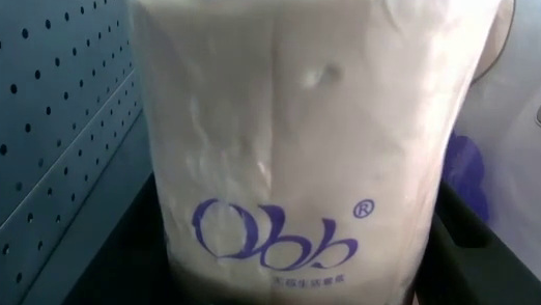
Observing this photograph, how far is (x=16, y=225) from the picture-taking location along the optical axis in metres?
0.21

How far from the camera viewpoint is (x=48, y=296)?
8.30 inches

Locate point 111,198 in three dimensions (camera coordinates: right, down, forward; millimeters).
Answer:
(-136, 40, 293)

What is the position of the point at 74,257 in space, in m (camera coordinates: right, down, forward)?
(-0.137, 0.073, 0.236)

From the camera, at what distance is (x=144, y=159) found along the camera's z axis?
35.0cm

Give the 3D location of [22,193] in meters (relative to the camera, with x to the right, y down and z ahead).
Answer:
(-0.158, 0.026, 0.216)

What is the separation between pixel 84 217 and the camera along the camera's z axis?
27.1 cm

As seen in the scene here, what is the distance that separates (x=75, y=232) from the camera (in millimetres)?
256

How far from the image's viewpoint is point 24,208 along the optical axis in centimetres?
21.6

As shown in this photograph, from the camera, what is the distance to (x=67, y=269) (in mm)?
228

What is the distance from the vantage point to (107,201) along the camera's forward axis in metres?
0.29

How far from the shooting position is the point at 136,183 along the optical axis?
0.31 meters
